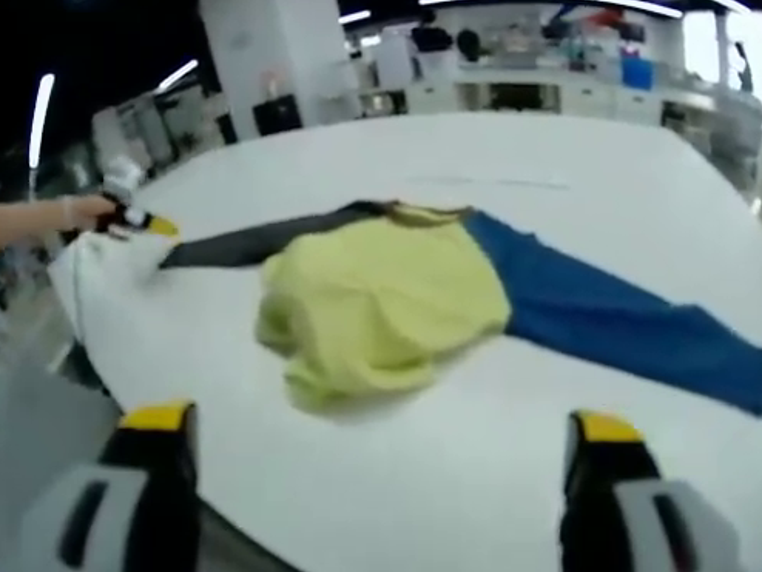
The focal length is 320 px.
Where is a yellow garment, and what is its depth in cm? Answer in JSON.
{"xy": [378, 301], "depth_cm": 27.5}
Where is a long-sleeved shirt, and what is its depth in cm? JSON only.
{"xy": [247, 242], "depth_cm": 51.1}
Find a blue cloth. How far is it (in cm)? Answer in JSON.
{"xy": [625, 316], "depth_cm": 23.7}
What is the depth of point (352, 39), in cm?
488.5
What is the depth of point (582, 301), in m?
0.267
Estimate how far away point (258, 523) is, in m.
0.163
